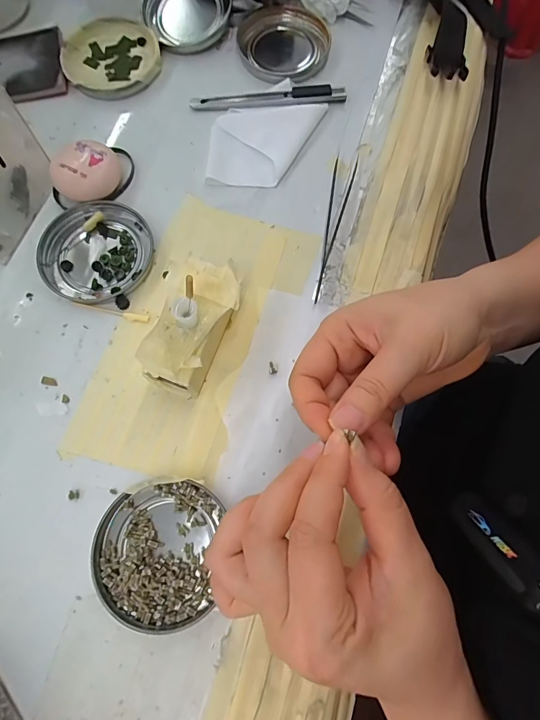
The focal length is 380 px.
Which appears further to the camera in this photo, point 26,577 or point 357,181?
point 357,181

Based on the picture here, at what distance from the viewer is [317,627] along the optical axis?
0.457 ft

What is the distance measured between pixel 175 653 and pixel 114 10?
19.81 inches

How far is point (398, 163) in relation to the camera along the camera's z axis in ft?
0.969

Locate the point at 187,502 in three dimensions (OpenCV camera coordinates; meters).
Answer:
(-0.050, 0.086, 0.230)

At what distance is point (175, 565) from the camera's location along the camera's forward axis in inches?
8.72

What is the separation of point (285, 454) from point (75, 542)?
0.136 metres

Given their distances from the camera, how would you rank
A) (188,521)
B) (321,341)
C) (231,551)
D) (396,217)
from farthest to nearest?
(396,217), (188,521), (321,341), (231,551)

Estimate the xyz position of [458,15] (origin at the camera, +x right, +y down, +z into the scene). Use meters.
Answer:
(0.154, -0.281, 0.313)

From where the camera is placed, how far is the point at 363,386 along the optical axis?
182 mm

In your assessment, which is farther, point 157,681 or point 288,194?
point 288,194

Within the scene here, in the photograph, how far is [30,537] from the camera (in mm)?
230

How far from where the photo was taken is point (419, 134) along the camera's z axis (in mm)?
296

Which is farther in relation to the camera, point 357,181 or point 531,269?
point 357,181

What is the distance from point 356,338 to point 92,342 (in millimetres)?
178

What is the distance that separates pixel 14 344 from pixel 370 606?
0.863 feet

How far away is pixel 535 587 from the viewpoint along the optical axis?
159 mm

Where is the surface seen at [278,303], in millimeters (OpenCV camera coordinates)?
(6, -39, 269)

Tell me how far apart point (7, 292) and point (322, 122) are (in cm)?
27.3

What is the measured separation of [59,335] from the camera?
0.865ft

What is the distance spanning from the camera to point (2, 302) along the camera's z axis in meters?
0.269

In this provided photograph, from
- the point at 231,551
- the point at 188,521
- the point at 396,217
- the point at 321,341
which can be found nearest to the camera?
the point at 231,551

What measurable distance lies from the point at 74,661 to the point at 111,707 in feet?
0.102
